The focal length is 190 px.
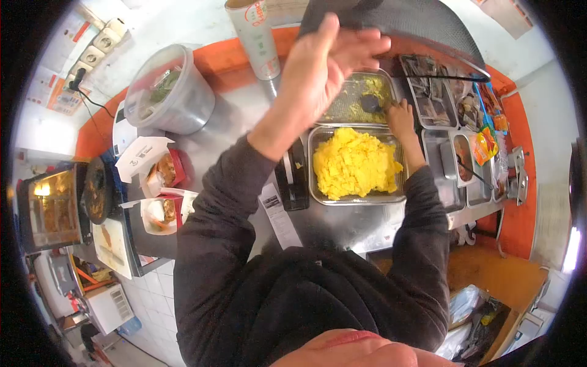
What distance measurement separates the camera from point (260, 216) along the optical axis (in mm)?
616

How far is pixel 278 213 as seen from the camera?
0.53 metres

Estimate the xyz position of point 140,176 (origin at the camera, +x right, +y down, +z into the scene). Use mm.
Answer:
(-560, -28, 485)

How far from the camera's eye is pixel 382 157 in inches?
18.42

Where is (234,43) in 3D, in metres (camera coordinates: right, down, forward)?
(-0.188, -0.411, 0.409)

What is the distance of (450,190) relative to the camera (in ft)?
1.69

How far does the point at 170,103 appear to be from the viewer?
1.075 feet

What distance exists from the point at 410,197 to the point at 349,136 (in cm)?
22.8

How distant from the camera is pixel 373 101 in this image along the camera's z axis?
20.52 inches

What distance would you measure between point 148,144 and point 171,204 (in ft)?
0.69

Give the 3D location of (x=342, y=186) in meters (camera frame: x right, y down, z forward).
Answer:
(0.113, 0.004, 0.489)

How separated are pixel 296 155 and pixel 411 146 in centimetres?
27.2

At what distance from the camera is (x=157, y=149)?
1.523 feet

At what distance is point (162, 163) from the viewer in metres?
0.52

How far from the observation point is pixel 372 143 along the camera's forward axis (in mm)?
486
